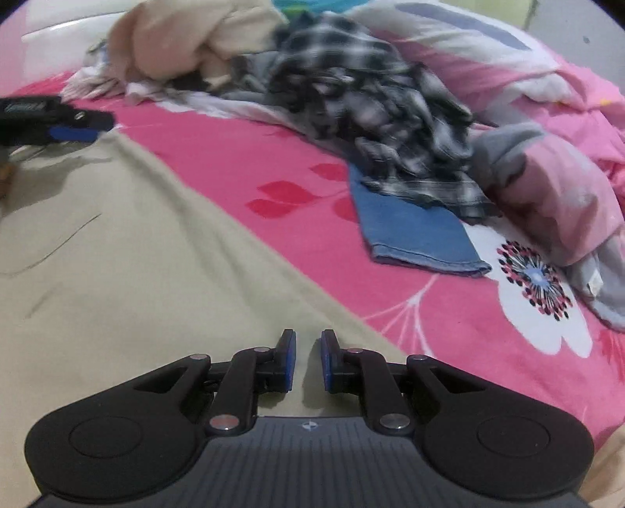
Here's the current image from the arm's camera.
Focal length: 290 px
- What's the range from the camera to the beige trousers at (117, 274)? Report lengths in meters. Round it. Digits only.
= 0.14
- What distance is the spot at (505, 169) from the camera at? Report lengths in meters. Round it. Digits only.
= 0.31
- Is the spot at (147, 122) further away from the camera than the pink bedspread at (449, 313)?
= Yes.
- Between the pink bedspread at (449, 313) and the beige trousers at (117, 274), how far is it? Report lengths in meters. Round it. Digits only.
= 0.23
